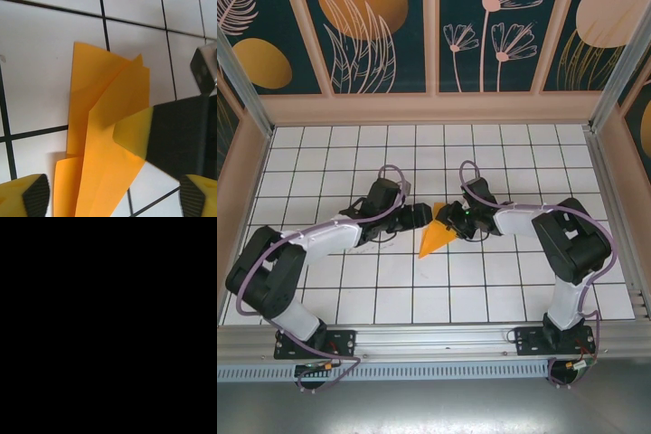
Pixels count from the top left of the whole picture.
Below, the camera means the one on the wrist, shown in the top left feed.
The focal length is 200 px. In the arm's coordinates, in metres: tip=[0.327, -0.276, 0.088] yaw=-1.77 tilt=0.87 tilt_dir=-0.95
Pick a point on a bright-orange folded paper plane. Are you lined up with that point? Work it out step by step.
Bright-orange folded paper plane: at (102, 140)
Where the gripper would land if lowered vertically: (49, 165)
Error right in the picture ≈ 0.047 m
Error up in the picture ≈ 0.018 m
Picture right, in the arm's axes = (cos(yaw), sin(yaw)) = (cos(-1.77), sin(-1.77)) = (-0.198, -0.980)
Picture up, in the arm's axes = (-sin(yaw), cos(yaw)) = (0.980, -0.198)
Move = error right * picture right + error up * picture up = 0.047 * (-0.198, -0.980) + 0.018 * (0.980, -0.198) = (0.008, -0.050) m
Goal = tip + move = (0.327, -0.276) + (0.008, -0.050) = (0.335, -0.326) m
Distance to move = sqrt(0.008^2 + (-0.050)^2) = 0.051 m
Lined up (within 0.02 m)? 0.051 >= 0.02, so no
